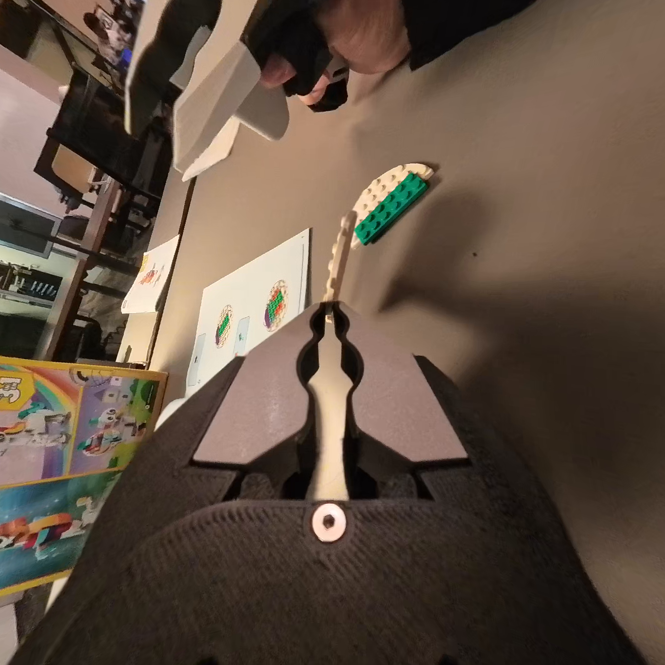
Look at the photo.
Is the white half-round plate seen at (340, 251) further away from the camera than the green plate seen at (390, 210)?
Nope.
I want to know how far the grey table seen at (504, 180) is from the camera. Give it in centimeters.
13.7 centimeters.
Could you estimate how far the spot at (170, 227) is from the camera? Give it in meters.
0.488 meters.
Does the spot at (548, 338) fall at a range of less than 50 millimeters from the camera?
Nope.
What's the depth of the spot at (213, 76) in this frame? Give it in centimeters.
12.8 centimeters.
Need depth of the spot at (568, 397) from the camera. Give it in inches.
4.0 inches.
